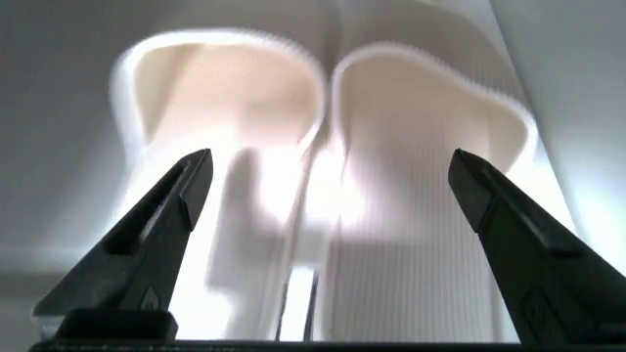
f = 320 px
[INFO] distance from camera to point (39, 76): 0.18 m
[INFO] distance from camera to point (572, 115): 0.17 m
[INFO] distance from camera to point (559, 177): 0.17 m
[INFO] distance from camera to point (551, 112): 0.18 m
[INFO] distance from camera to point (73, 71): 0.18 m
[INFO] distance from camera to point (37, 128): 0.16 m
